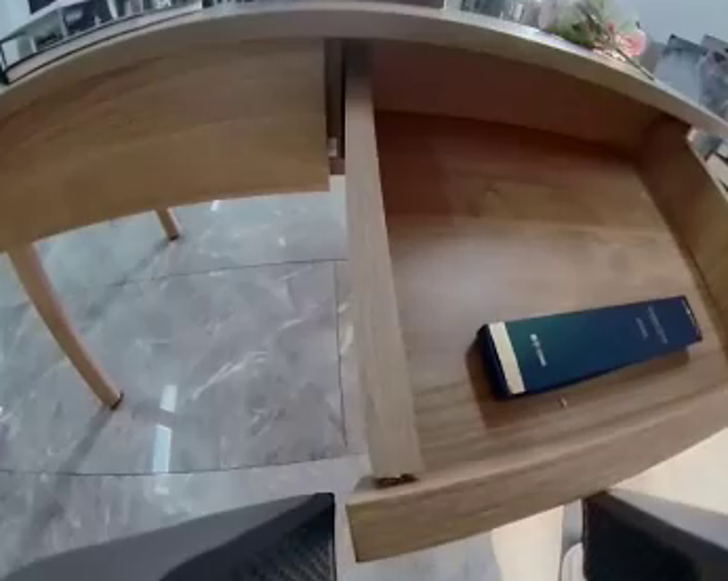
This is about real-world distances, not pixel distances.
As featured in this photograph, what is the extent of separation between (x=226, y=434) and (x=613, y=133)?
630 millimetres

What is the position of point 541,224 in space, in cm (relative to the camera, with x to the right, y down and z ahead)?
(13.2, -5.5, 21.6)

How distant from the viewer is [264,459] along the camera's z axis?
41.0cm

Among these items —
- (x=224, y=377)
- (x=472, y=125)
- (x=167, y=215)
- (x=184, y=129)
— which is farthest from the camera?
(x=167, y=215)

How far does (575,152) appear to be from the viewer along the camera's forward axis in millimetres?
267

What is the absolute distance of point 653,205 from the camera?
0.24 m

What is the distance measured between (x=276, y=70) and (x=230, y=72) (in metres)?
0.03

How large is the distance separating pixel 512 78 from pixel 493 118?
4.3cm

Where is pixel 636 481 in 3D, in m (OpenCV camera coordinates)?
(0.418, 0.302, 0.324)

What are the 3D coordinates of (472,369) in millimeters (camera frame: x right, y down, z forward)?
(58, 43, 161)

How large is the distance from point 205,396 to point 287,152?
0.40 meters

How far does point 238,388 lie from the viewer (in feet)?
1.59

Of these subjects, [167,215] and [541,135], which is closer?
[541,135]

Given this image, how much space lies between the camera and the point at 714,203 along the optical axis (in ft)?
0.60

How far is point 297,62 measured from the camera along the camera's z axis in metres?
0.19

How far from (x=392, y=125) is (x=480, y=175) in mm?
87

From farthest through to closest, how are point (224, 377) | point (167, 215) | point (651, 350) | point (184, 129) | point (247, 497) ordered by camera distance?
point (167, 215) > point (224, 377) > point (247, 497) > point (184, 129) > point (651, 350)

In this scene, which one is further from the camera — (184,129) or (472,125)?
(472,125)

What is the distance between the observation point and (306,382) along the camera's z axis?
48.8cm

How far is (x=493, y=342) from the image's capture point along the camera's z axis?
14.9 cm

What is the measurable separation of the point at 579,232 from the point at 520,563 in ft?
1.35

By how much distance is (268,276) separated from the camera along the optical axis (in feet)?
2.12

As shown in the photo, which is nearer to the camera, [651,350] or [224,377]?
[651,350]
